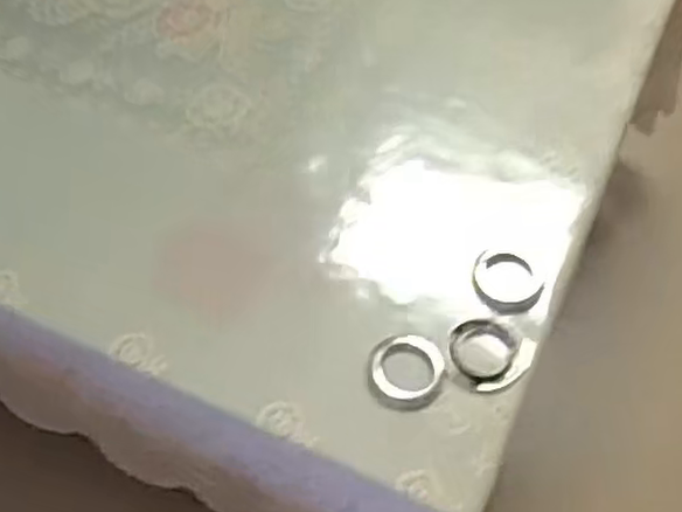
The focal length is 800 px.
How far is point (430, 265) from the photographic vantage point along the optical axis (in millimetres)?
783

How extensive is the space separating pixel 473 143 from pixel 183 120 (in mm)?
299

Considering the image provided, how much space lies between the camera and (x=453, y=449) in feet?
2.035

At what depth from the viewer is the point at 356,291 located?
78.9 centimetres

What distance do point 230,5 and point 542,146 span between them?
403 millimetres

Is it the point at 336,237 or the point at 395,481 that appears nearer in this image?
the point at 395,481

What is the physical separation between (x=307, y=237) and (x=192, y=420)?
210 mm

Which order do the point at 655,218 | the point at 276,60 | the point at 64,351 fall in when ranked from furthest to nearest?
1. the point at 655,218
2. the point at 276,60
3. the point at 64,351

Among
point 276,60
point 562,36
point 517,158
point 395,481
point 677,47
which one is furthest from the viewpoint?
point 562,36

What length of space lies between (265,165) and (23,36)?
34.7 cm

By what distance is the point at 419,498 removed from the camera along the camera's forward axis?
60.2cm

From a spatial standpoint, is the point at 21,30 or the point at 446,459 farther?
the point at 21,30

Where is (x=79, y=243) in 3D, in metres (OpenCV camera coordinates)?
(-0.253, -0.012, 0.779)

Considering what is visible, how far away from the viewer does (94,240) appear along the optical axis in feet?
2.567

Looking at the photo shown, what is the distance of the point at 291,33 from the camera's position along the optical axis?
913mm

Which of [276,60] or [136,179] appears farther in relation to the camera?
[276,60]

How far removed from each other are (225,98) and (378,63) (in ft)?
0.551

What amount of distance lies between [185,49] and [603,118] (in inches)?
23.38

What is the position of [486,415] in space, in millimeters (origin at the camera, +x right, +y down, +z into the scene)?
(115, 126, 636)

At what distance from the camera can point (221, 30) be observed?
36.03 inches

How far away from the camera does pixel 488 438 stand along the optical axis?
62.0cm

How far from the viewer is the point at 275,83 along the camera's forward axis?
0.863 meters

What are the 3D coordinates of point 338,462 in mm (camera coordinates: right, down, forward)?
(-2, 158, 617)
